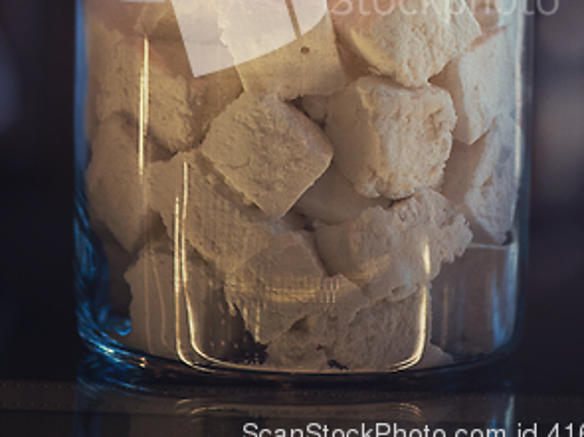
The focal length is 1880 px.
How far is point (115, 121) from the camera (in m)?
0.63
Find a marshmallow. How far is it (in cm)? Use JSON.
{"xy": [149, 80], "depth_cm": 61.0}
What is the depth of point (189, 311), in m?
0.61
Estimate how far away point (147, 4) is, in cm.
61.1
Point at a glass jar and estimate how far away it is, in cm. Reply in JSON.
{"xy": [301, 16], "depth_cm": 59.2}
